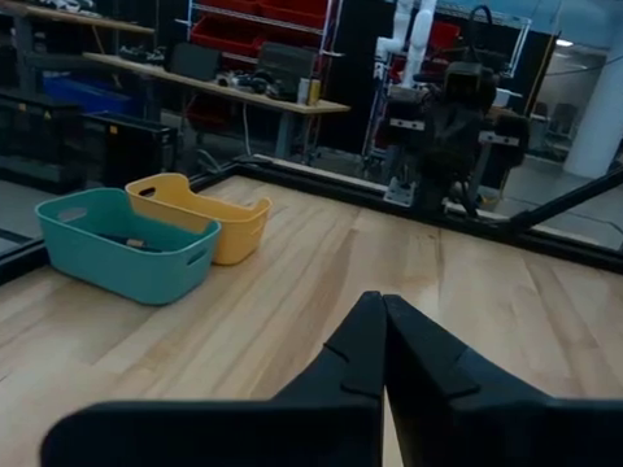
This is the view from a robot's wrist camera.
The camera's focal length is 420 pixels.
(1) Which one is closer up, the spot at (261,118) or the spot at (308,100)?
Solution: The spot at (308,100).
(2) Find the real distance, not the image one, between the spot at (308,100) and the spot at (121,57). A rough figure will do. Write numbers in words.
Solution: Five feet.
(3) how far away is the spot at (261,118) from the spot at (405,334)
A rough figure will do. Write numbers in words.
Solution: Ten feet.
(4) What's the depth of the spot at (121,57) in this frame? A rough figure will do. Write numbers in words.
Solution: Ten feet.
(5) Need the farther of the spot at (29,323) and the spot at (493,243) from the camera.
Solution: The spot at (493,243).
